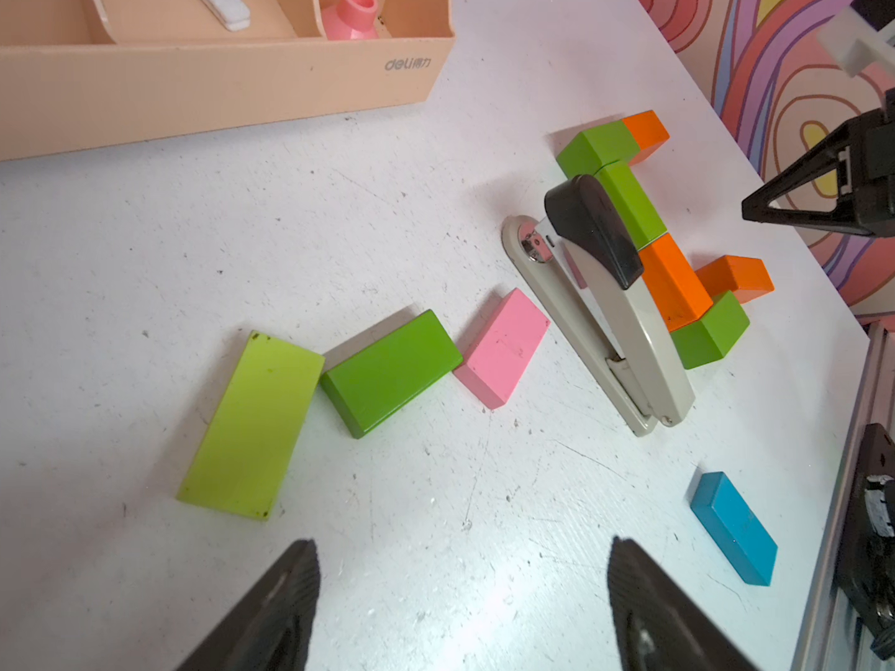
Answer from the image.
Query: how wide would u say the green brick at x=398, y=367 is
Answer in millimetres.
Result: About 28 millimetres
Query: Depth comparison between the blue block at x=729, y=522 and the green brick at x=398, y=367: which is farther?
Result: The blue block
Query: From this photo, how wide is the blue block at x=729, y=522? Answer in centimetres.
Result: About 3.0 centimetres
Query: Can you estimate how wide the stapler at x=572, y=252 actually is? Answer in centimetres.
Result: About 5.2 centimetres
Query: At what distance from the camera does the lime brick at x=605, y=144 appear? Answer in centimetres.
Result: About 30.6 centimetres
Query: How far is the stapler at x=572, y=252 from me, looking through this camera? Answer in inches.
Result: About 9.1 inches
